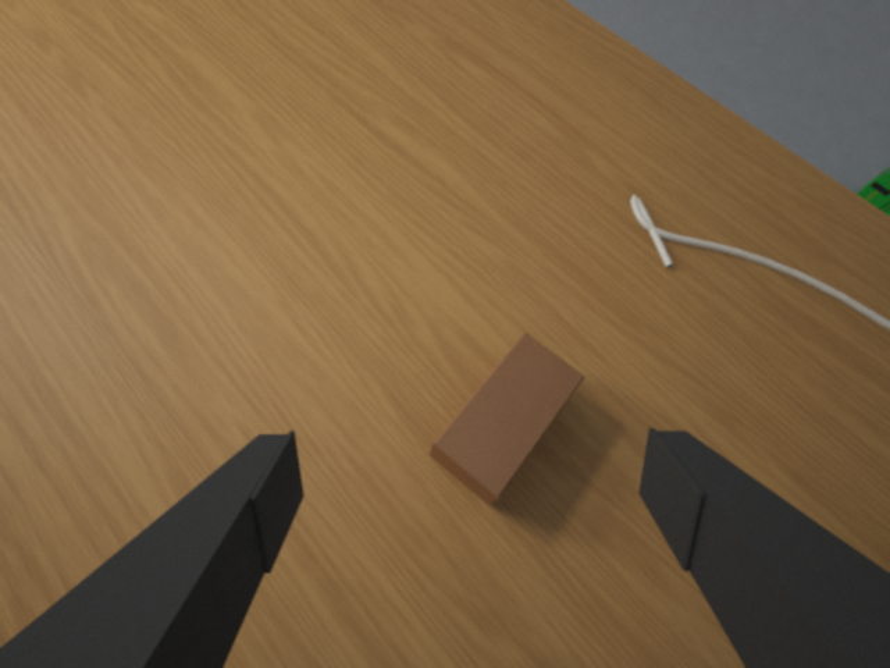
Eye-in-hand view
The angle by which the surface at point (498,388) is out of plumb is 90°.
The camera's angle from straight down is 26°.
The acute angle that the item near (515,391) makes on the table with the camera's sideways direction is 51°.
